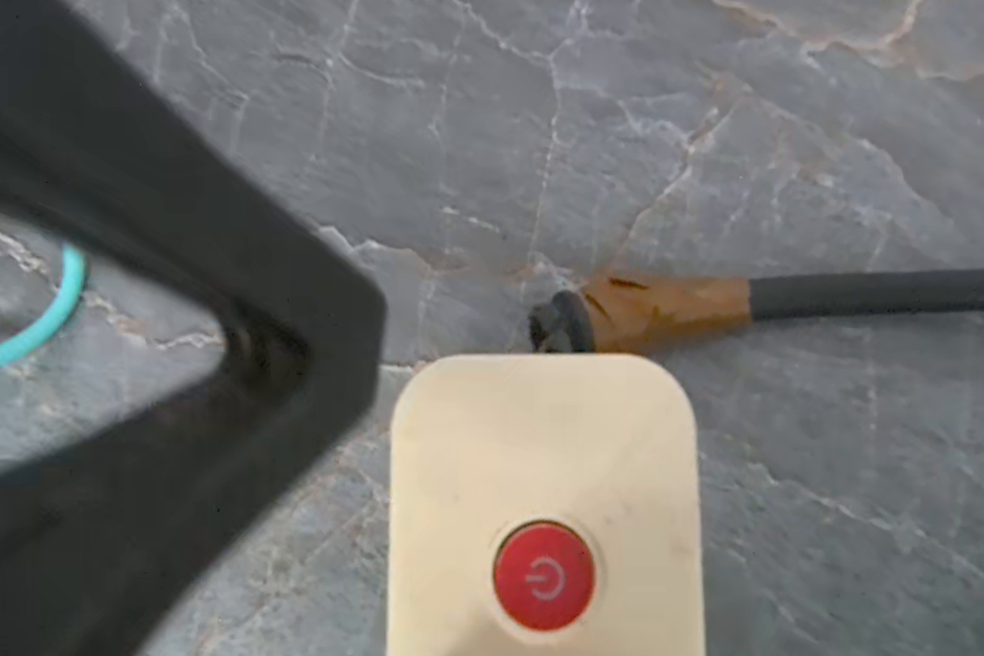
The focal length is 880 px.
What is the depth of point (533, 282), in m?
0.166
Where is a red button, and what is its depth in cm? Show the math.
Location: (548, 567)
Edges: (493, 576), (595, 576)
Size in pixels = 595 - 493 = 102 px
Actual size ≈ 1.5 cm
Distance = focal length × actual size / size in pixels = 880 × 1.5 / 102 = 12.9 cm
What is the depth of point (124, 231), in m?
0.064
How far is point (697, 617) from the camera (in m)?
0.126
